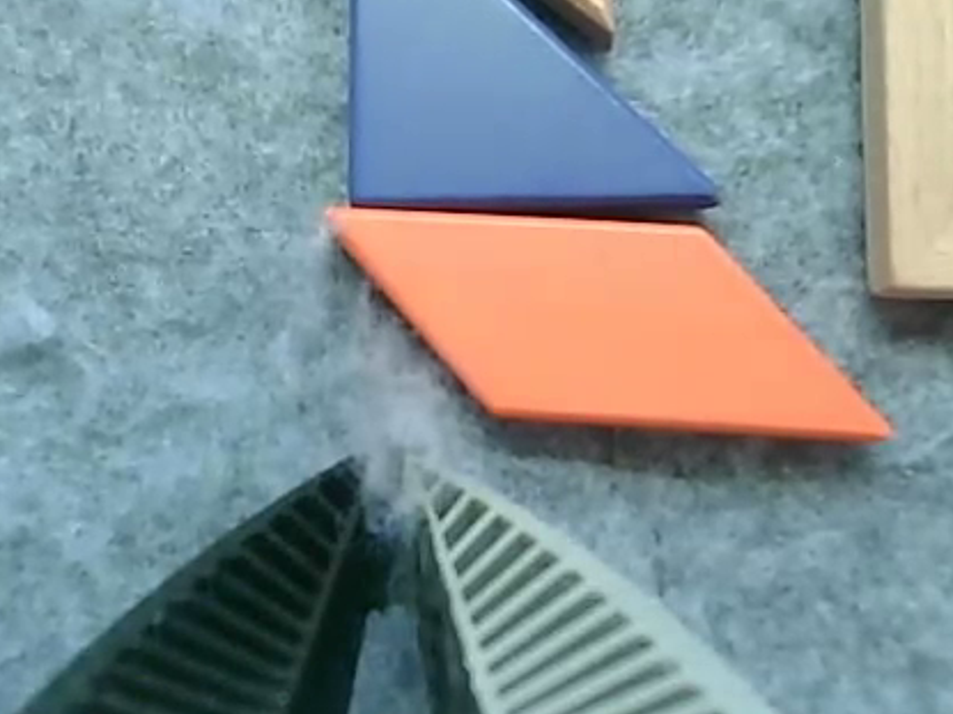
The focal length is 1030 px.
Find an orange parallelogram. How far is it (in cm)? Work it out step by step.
Location: (605, 324)
Endpoints: (602, 426), (615, 220)
Apparent size = sqrt((615 - 602)^2 + (426 - 220)^2) = 206 px
Actual size ≈ 2.5 cm
Depth = focal length * actual size / apparent size = 1030 * 2.5 / 206 = 12.5 cm
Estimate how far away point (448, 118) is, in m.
0.130
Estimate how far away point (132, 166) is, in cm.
14.1
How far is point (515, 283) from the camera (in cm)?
12.7
